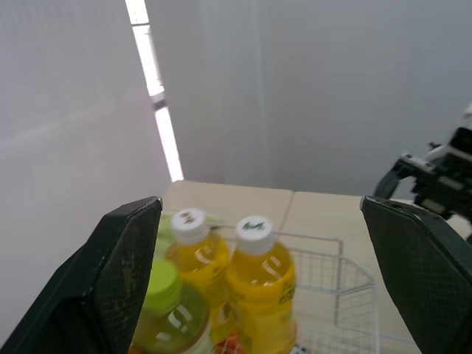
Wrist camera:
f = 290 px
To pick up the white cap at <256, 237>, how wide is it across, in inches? 1.2 inches
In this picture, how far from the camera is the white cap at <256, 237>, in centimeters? 22.4 centimeters
